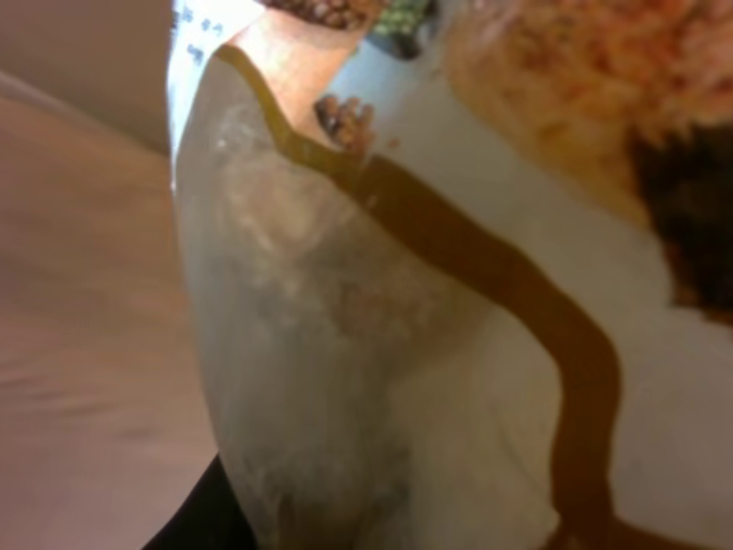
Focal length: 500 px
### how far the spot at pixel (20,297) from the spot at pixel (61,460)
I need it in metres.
It's about 0.162 metres.

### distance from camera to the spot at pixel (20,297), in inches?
17.5 inches, roughly.

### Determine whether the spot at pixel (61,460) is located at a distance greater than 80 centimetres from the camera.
no

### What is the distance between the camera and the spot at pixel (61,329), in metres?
Its depth is about 0.434 metres.

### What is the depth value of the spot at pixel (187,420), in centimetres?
Roughly 40.6 centimetres.

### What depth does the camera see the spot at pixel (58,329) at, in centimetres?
Close to 43.3 centimetres.

